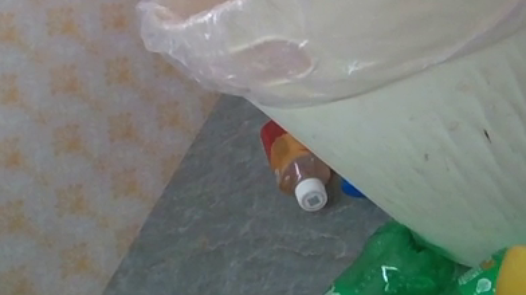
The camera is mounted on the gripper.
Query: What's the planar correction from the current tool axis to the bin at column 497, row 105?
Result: Right by 13.5 centimetres / down by 6.0 centimetres.
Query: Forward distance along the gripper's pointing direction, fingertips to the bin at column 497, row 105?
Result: 16.6 centimetres.
